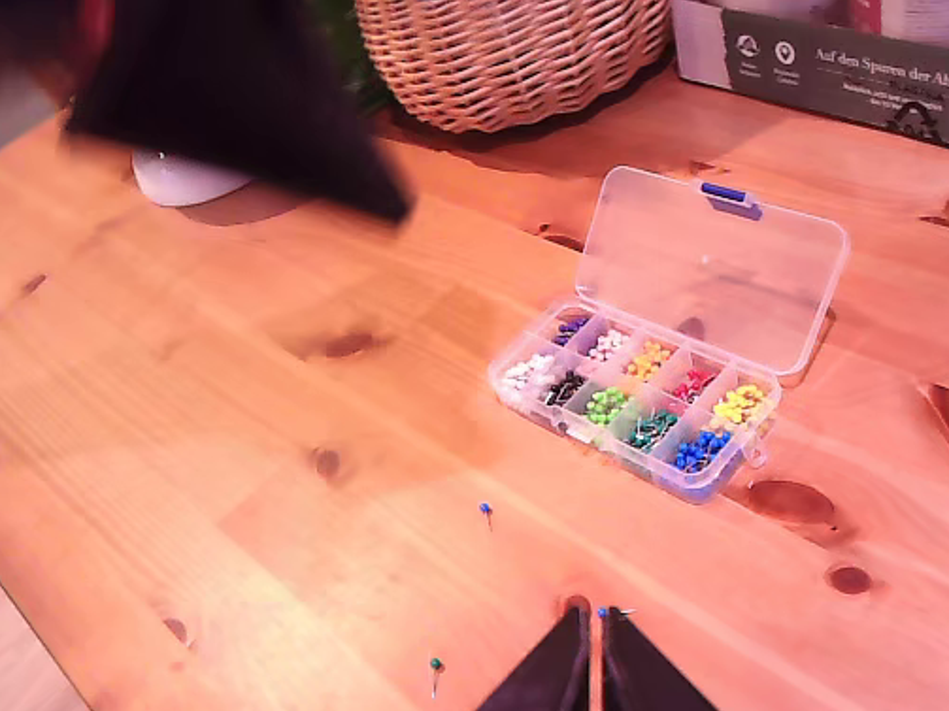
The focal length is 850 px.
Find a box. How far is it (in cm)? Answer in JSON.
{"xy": [700, 270], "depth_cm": 43.3}
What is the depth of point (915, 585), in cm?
30.5
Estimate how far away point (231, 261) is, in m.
0.553
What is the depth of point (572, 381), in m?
0.396
